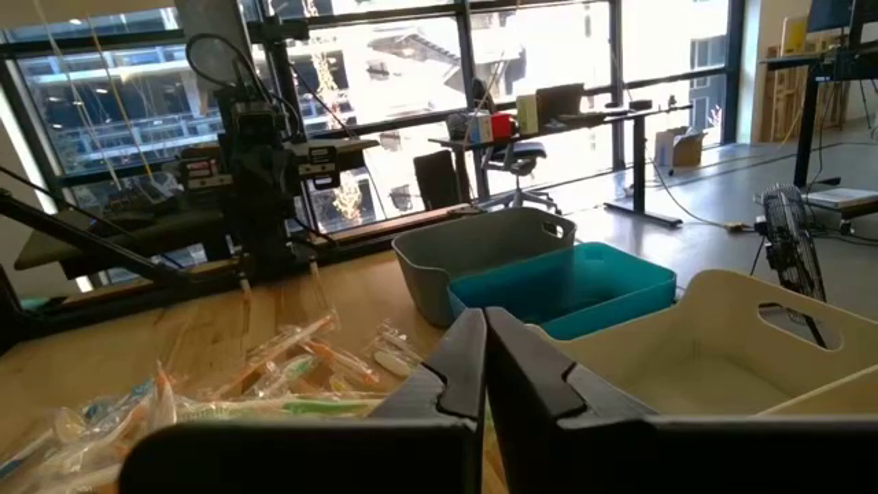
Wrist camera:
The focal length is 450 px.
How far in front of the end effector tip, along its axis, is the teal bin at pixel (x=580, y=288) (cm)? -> 35
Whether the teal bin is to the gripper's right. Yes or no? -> yes
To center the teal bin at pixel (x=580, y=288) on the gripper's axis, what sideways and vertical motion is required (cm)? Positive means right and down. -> 14, 16
